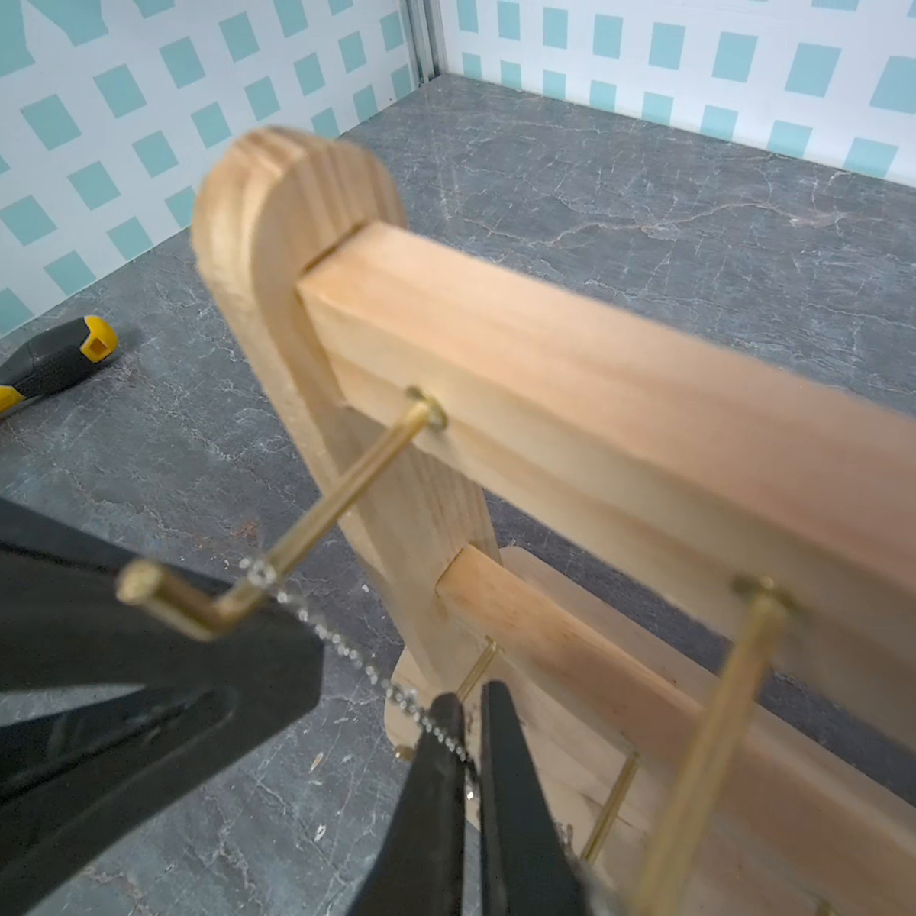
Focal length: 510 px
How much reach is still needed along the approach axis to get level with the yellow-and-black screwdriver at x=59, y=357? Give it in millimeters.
258 millimeters
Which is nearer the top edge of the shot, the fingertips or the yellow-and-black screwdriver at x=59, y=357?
the yellow-and-black screwdriver at x=59, y=357
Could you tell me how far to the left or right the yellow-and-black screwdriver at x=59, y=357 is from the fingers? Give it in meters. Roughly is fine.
left: 0.27 meters
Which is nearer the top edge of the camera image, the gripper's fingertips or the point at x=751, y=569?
the point at x=751, y=569
